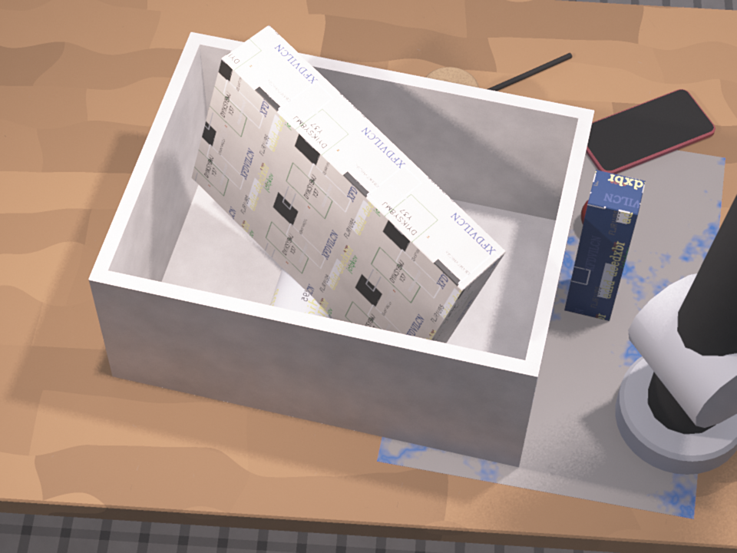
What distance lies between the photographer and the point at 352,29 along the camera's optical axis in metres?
1.762

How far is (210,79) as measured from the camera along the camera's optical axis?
5.124 ft

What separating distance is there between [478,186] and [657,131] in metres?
0.221

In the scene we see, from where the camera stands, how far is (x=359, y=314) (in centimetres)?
144.0

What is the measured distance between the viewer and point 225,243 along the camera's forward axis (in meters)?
1.593

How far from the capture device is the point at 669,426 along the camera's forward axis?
4.728 ft

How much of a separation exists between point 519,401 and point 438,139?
318mm

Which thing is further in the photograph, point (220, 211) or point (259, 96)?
point (220, 211)

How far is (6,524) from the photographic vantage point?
229.7cm

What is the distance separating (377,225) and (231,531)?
3.541ft

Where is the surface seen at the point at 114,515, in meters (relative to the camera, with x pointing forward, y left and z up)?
(1.449, 0.236, -0.222)

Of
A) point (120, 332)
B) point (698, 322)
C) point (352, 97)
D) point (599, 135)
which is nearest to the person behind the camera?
point (698, 322)

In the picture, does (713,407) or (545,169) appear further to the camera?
(545,169)

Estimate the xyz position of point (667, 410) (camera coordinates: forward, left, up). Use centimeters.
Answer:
(142.6, -27.3, -12.2)

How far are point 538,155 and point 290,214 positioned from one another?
0.272 meters

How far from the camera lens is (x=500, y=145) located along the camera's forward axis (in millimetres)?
1537

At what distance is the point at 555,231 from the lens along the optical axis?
1403 mm

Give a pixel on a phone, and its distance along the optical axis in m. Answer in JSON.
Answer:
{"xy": [647, 131], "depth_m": 1.675}
